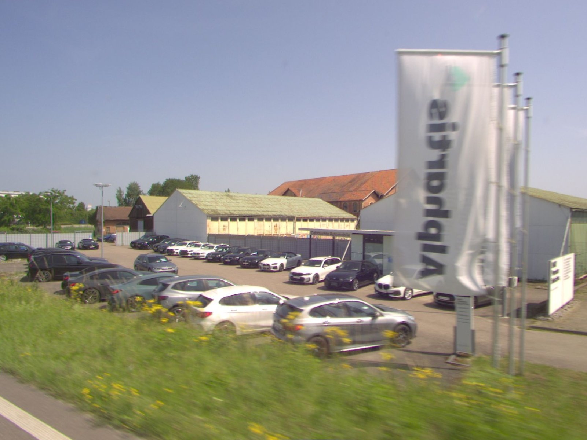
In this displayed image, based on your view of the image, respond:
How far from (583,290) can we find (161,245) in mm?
40777

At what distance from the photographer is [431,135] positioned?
5318mm

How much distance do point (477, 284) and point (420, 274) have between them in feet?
2.82

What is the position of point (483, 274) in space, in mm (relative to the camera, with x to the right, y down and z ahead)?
(3525, 978, 6452)

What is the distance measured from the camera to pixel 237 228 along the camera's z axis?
49781 millimetres

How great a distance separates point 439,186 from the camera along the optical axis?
17.8ft

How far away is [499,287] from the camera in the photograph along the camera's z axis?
5208mm

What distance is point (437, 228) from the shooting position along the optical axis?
5.52 meters

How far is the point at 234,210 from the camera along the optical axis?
51.1 metres

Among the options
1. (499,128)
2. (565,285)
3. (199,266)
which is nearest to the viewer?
(499,128)

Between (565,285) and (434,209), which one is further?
(565,285)

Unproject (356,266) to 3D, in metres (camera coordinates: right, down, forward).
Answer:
(4.01, 2.88, 22.81)

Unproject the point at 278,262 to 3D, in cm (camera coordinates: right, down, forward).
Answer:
(-118, 326, 2845)

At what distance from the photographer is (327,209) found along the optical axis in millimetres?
65387

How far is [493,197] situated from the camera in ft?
20.9

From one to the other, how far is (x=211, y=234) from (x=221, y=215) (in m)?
2.83

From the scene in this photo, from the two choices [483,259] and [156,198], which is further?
[156,198]

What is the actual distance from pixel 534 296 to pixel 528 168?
13.6 meters

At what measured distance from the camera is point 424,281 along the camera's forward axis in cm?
556

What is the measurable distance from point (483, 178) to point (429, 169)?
0.78 meters

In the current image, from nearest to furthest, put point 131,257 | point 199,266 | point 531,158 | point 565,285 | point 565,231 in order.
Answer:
point 531,158 < point 565,285 < point 565,231 < point 199,266 < point 131,257

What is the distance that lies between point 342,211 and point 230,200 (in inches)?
855

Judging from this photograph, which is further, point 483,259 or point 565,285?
point 565,285
